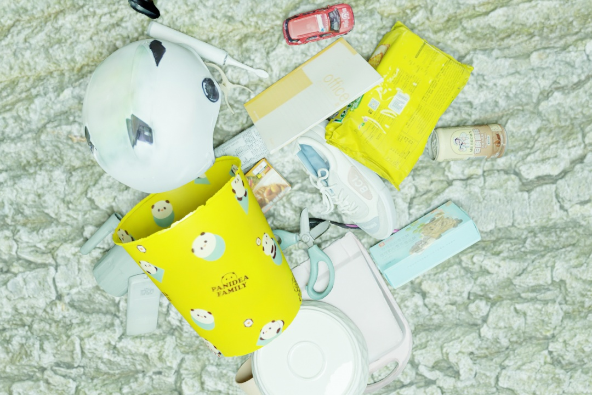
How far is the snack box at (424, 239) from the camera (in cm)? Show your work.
Edge pixels: (379, 270), (469, 217)
Actual size ≈ 18.3 cm
Size in the image = sqrt((469 - 379)^2 + (270 - 217)^2) = 104 px
Focal length ≈ 500 px
Depth = focal length * actual size / size in the image = 500 * 18.3 / 104 = 88.0 cm
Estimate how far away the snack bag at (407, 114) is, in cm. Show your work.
Edge pixels: (433, 45), (359, 163)
Actual size ≈ 22.6 cm
Size in the image = sqrt((433 - 359)^2 + (163 - 45)^2) = 139 px
Depth = focal length * actual size / size in the image = 500 * 22.6 / 139 = 81.3 cm
